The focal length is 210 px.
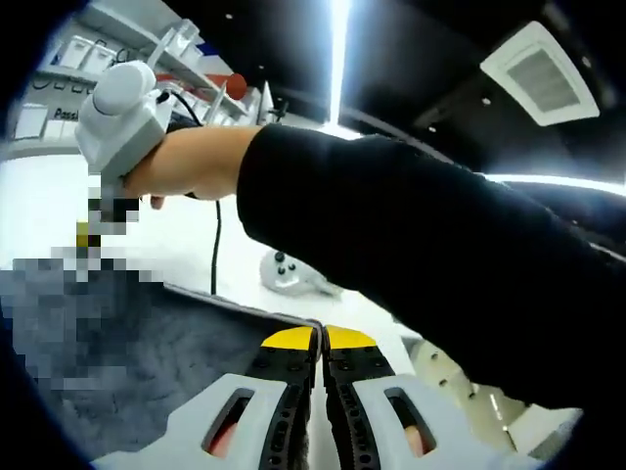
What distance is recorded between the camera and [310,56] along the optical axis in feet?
7.52

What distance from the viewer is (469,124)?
216.9 cm

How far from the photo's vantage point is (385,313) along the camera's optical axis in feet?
1.02

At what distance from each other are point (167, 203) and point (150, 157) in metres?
0.33

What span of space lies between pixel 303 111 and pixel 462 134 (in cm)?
385.2

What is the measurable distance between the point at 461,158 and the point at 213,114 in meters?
4.69

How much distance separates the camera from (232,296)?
0.21 metres

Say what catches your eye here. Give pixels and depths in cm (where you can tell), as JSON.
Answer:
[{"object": "towel", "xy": [187, 362]}, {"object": "bench", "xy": [187, 235], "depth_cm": 29.1}, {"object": "black cable", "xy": [216, 245]}]

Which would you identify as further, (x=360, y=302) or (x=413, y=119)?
(x=413, y=119)

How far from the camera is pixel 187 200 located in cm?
45.6

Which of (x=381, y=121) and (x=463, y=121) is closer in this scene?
(x=463, y=121)

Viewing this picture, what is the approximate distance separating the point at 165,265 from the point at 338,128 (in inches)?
222.58

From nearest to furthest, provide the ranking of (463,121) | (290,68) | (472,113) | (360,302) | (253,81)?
(360,302) < (472,113) < (463,121) < (290,68) < (253,81)

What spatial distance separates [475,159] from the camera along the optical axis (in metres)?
3.00

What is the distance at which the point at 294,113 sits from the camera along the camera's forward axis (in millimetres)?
5043

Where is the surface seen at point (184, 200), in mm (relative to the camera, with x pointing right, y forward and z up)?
(-335, 445, 86)

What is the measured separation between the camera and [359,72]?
242.2 centimetres

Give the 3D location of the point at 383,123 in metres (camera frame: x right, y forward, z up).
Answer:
(1.465, 3.911, 2.407)
